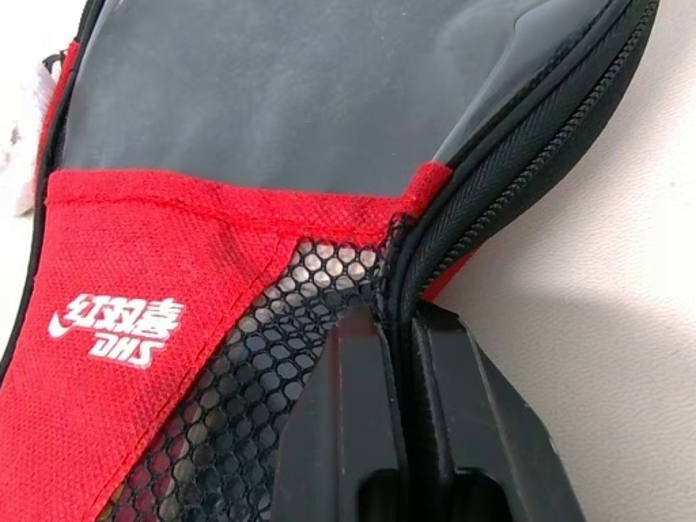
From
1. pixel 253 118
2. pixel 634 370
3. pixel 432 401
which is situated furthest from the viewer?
pixel 253 118

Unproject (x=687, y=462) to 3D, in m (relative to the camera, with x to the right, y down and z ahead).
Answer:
(0.059, 0.035, 0.091)

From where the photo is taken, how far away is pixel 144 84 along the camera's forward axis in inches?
6.51

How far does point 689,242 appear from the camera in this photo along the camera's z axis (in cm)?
10.6

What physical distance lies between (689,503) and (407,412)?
2.21 inches

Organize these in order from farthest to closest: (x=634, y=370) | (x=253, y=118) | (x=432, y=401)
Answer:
(x=253, y=118) > (x=634, y=370) > (x=432, y=401)

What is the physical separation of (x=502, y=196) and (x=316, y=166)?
4.9cm

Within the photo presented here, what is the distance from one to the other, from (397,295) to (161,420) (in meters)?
0.053

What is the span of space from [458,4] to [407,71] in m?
0.022

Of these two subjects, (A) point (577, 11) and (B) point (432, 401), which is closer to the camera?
(B) point (432, 401)

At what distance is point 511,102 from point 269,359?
6.3 cm

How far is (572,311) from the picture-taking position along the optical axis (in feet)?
0.352

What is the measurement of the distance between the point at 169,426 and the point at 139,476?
0.035 feet

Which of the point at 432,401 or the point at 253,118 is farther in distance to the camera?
the point at 253,118

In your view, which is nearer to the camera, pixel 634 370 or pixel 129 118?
pixel 634 370

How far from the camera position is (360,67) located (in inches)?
5.30

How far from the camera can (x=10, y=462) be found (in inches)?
4.36

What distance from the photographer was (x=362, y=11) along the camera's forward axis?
0.143m

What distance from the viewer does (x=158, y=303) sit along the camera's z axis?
0.116 metres

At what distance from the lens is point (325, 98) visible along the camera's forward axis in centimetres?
13.4

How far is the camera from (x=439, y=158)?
3.77 inches

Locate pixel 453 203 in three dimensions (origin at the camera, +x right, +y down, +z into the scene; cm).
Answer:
(1.7, -0.9, 8.7)

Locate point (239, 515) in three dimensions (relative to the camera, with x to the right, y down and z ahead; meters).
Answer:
(-0.018, 0.042, 0.086)
